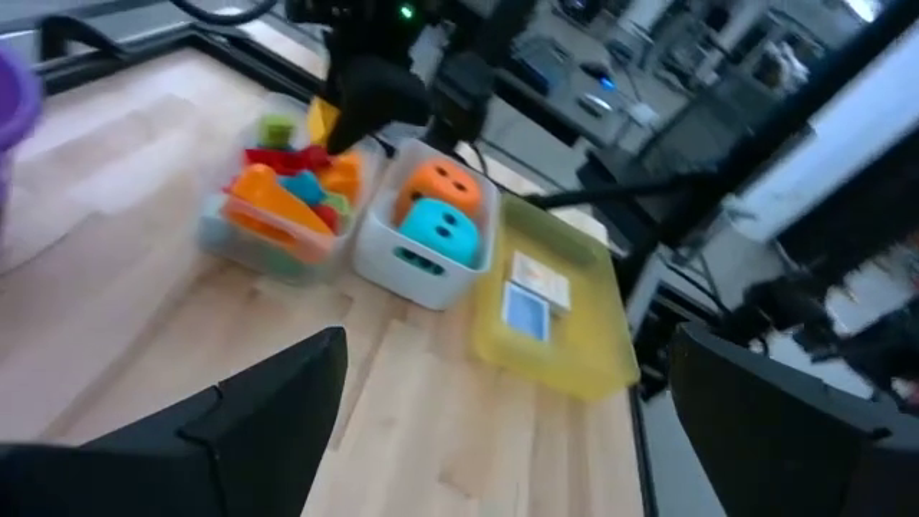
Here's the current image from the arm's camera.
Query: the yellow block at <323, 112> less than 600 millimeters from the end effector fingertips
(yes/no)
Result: yes
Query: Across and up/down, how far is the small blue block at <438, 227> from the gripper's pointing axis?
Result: left by 38 millimeters, then down by 78 millimeters
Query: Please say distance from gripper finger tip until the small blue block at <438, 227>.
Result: about 389 millimeters
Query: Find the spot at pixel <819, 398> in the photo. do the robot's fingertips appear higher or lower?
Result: higher
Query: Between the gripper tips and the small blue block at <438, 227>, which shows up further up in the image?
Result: the small blue block at <438, 227>
